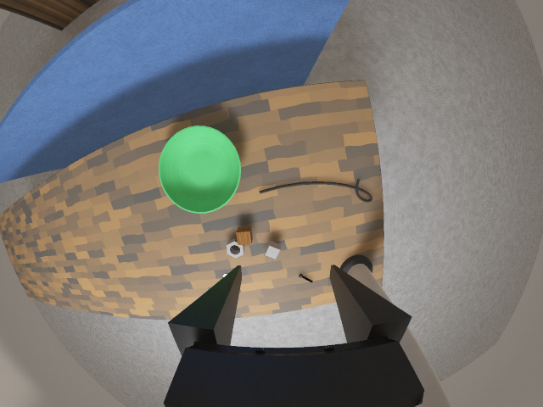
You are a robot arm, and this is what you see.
[request] What's the as-the-crow-flies distance from the cube at (272, 249) to the nut at (232, 251)? [inches] Tell me briefly.
[reply] Close to 3.8 in.
[request] how far away is the block at (244, 236) from the camera in this shot
[inches] Tell me briefly.
[reply] That's 18.1 in.
[request] Roughly how far is the surface at (407, 73) from the surface at (381, 227) in the actual scene? [inches] Tell me briefly.
[reply] About 51.9 in apart.
[request] The cube at (272, 249) and the surface at (392, 353): which one is nearer to the camera? Tell me briefly.
[reply] The surface at (392, 353) is in front.
[request] What's the distance from my viewpoint to the surface at (482, 271)? [inches] Tell me briefly.
[reply] It's about 60.0 in away.
